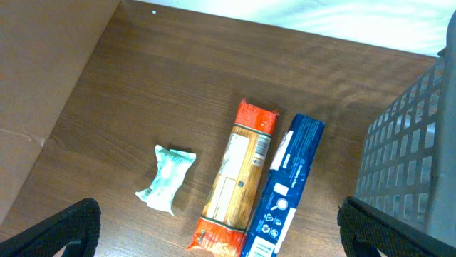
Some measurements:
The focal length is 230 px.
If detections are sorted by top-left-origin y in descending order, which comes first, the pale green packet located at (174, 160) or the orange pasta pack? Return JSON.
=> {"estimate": "the orange pasta pack"}
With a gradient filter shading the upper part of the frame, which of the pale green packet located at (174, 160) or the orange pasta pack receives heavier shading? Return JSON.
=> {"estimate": "the pale green packet"}
